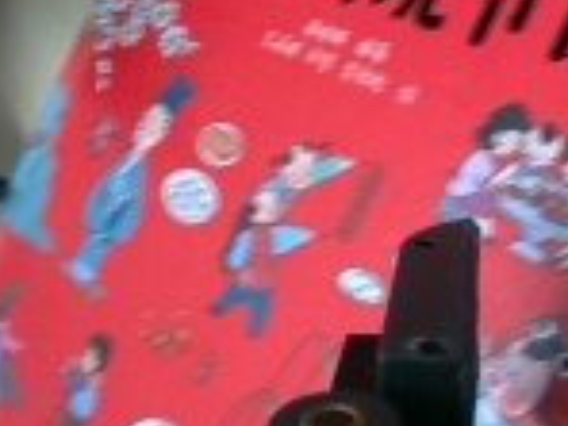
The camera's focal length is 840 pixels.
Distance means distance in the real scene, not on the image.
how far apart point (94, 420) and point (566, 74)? Close to 11.5 cm.
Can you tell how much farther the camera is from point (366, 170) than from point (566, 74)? Roughly 2.2 cm.
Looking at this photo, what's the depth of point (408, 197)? Roughly 13.8 cm.
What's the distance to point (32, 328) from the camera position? The depth is 19.9 cm.
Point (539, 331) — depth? I'd say 11.6 cm.
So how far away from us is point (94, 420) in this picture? Somewhere near 17.6 cm.
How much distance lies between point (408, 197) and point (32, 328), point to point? Close to 10.0 cm.
